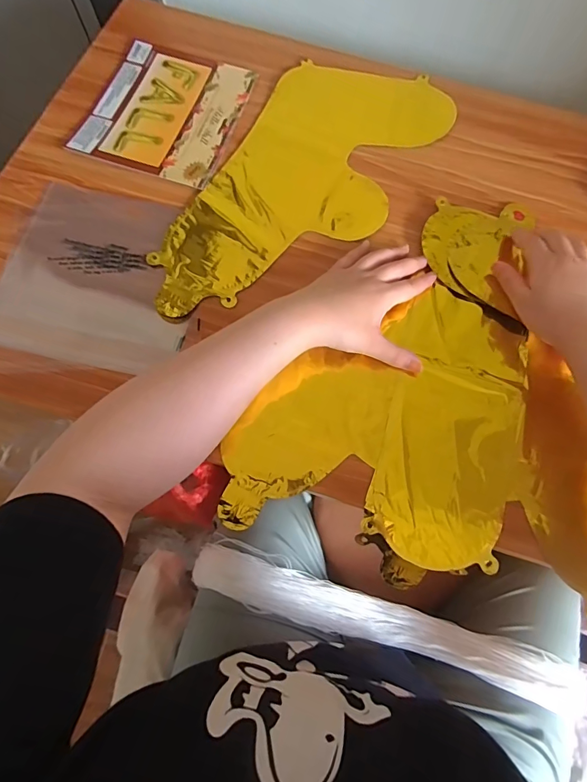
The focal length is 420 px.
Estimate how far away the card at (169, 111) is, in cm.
50.7
